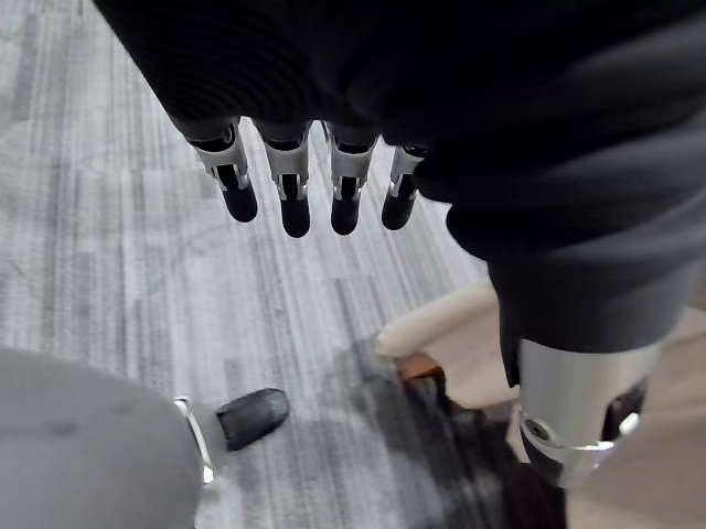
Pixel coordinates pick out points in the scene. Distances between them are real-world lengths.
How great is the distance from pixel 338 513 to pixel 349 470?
5.8 centimetres

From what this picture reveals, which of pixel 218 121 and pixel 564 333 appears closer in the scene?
pixel 564 333

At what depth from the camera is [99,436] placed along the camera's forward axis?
16.4 centimetres

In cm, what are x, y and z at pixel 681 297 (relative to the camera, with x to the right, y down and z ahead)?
(5.4, 0.4, 5.6)

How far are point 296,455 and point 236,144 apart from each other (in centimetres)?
51.3

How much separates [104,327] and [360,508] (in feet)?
1.57

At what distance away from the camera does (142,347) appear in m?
0.52

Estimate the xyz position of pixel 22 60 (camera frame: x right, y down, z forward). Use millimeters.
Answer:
(-677, -430, 647)

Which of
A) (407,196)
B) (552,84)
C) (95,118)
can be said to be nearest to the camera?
(552,84)

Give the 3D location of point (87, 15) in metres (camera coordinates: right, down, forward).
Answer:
(-0.622, -0.589, 0.743)

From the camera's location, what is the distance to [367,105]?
6.3 centimetres

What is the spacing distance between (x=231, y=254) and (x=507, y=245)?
0.61 meters

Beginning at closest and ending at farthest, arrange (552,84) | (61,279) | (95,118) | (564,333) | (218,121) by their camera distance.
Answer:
(552,84), (564,333), (218,121), (61,279), (95,118)

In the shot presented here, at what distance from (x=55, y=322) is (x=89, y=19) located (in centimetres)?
71.1

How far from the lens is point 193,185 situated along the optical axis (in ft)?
2.10

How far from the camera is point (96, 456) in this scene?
158mm

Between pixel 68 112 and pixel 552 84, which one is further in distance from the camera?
pixel 68 112

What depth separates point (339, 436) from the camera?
1.782ft

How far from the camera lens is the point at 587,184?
4.8 cm

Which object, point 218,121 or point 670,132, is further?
point 218,121

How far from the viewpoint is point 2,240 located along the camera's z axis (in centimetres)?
52.1

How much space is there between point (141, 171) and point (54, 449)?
2.027ft

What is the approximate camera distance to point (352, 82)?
6.1cm
